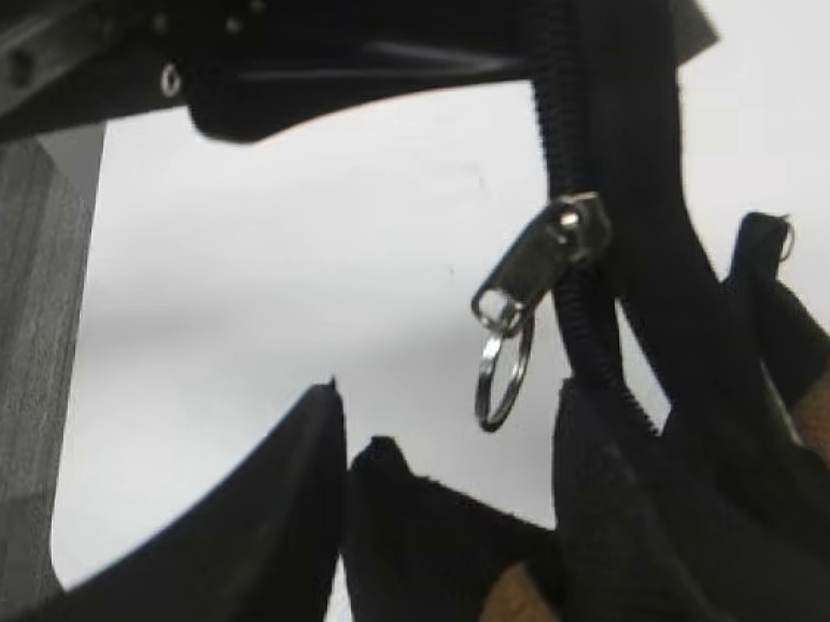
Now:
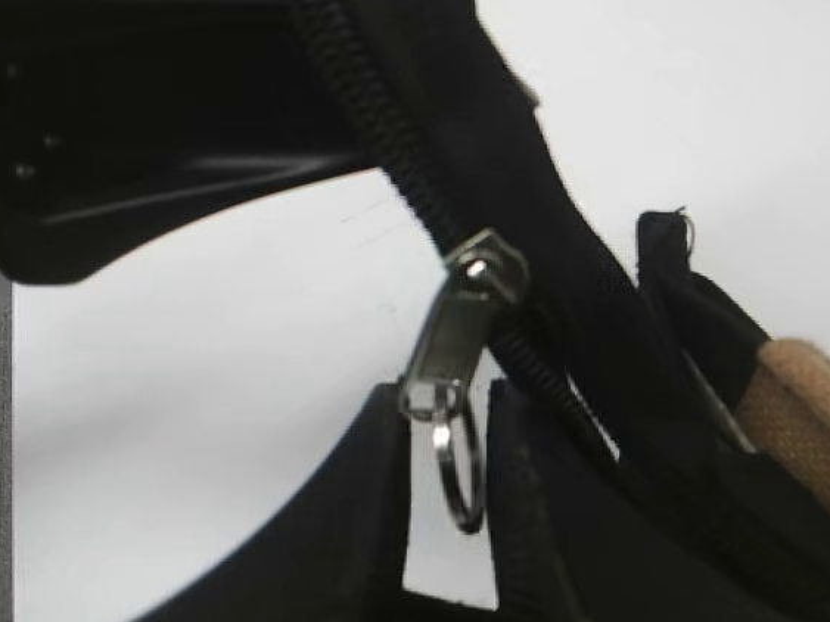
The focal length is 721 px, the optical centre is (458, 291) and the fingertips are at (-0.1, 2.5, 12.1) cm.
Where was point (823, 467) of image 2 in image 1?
out of view
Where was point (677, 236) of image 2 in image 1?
[775, 241]
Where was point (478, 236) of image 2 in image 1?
[584, 195]
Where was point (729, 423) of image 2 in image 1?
[784, 419]
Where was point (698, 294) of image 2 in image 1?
[785, 295]
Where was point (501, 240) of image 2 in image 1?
[600, 206]
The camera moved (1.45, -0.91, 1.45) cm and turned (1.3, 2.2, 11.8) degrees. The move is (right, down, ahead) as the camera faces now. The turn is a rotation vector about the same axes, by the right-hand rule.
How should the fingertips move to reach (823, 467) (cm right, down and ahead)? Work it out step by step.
Same point in image 1: out of view, so can't triangulate
Depth ≈ 12.2 cm
Right of the camera = (x - centre x) * depth / focal length = (823 - 458) * 12.2 / 721 = 6.2 cm
Down from the camera = (y - centre y) * depth / focal length = (467 - 291) * 12.2 / 721 = 3.0 cm
From the fingertips = (right, down, depth) - fingertips = (6.2, 3.0, 12.2) - (-0.1, 2.5, 12.1) = (6.3, 0.5, 0.1) cm
Between the fingers? no
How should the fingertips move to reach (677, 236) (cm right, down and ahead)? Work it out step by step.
Same point in image 1: (775, 241)
Lens distortion: small
Corrected for the turn = (775, 241) rotated by (-1.3, -2.2, -11.8) degrees = (727, 198)
Parallax in x = 727 - 677 = 50 px
Pixels from centre = 727 - 458 = 269 px
Depth = (focal length * move right - pixels from centre * move ahead) / parallax = (721 * 1.45 - 269 * 1.45) / 50 = (1045.45 - 390.05) / 50 = 655.4 / 50 = 13.1 cm
Right of the camera = (x - centre x) * depth / focal length = (677 - 458) * 13.1 / 721 = 4.0 cm
Down from the camera = (y - centre y) * depth / focal length = (236 - 291) * 13.1 / 721 = -1.0 cm
From the fingertips = (right, down, depth) - fingertips = (4.0, -1.0, 13.1) - (-0.1, 2.5, 12.1) = (4.1, -3.5, 1.0) cm
Between the fingers? no
